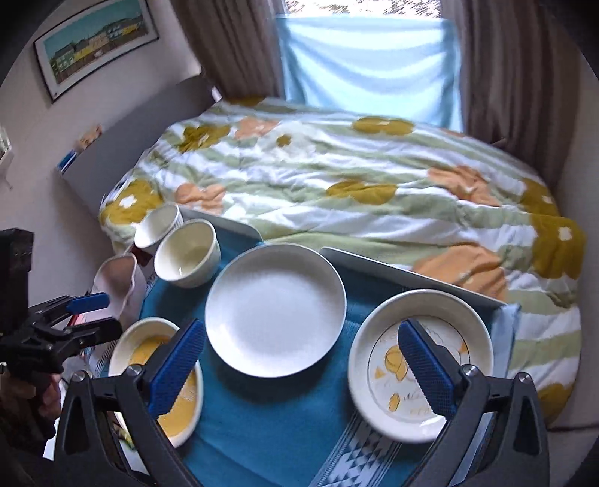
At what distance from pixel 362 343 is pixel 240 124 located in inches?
46.60

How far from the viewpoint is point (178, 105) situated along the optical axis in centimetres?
102.6

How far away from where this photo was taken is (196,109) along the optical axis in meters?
1.135

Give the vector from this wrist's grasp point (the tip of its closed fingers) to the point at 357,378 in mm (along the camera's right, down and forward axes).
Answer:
(57, 90, 78)

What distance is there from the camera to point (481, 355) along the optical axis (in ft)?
0.609

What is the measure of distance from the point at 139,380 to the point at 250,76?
1552 mm

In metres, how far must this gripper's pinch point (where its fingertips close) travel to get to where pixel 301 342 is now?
0.144

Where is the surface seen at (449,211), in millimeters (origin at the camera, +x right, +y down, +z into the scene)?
(382, -111, 493)

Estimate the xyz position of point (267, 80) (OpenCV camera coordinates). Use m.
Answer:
(-0.201, -1.058, 1.092)

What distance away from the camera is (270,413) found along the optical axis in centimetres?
21.8

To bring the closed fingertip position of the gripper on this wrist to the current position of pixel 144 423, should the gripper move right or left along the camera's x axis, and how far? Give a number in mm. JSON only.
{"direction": "left", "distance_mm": 46}

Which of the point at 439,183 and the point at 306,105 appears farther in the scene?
the point at 306,105

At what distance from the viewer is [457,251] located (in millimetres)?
479

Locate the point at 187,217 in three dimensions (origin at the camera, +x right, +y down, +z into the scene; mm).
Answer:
(-236, -78, 436)

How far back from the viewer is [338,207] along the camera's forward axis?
0.576 meters

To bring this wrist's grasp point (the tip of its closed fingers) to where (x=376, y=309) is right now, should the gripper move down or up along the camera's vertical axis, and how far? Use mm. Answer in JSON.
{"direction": "down", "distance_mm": 23}

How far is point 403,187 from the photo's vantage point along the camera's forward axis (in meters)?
0.575

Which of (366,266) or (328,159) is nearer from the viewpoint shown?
(366,266)

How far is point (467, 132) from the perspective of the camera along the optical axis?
2.720ft

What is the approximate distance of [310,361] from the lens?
22.3cm

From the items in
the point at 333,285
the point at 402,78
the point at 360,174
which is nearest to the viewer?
the point at 333,285

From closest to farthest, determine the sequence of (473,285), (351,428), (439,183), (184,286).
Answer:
(351,428), (184,286), (473,285), (439,183)

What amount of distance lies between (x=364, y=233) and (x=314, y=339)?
36.1 centimetres

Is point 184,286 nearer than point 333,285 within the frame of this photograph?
No

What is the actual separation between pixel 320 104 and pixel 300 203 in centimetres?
98.8

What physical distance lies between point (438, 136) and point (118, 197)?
1.349 metres

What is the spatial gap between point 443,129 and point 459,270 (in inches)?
30.09
